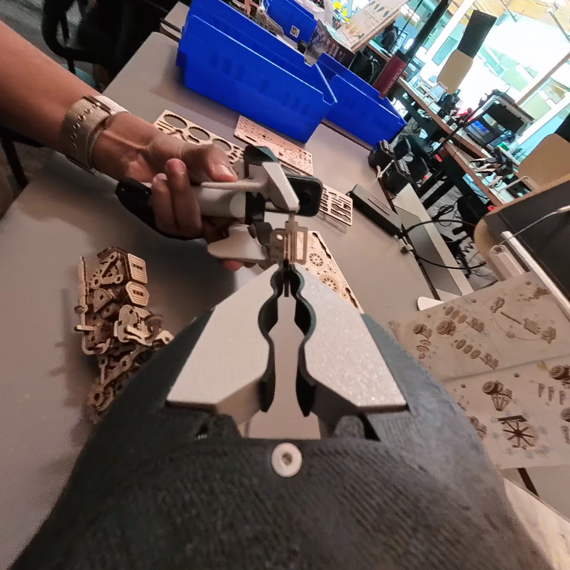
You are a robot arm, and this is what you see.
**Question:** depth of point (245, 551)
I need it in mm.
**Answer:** 39 mm, roughly.

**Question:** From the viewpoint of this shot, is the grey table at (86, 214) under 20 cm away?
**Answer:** no

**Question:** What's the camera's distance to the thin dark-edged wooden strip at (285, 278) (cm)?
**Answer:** It's 13.5 cm away.

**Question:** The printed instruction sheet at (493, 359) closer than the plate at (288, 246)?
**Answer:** no

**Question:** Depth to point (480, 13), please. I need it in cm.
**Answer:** Looks like 189.2 cm.

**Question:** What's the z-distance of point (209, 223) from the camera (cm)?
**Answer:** Around 24.0 cm.

